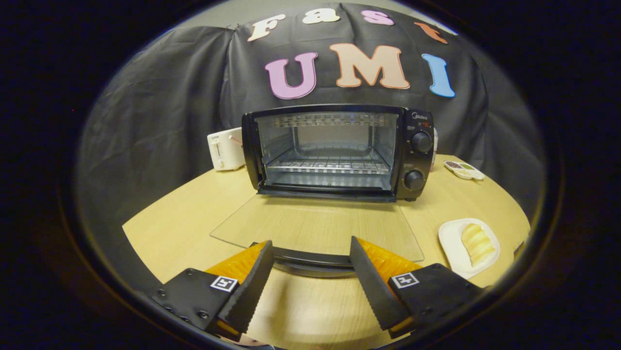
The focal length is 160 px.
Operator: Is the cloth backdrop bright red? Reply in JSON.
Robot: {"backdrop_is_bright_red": false, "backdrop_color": "black"}
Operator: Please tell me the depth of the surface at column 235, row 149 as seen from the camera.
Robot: 18.9 inches
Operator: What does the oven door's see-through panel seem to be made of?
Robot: Clear glass
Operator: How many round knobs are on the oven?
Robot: There are two round knobs on the oven.
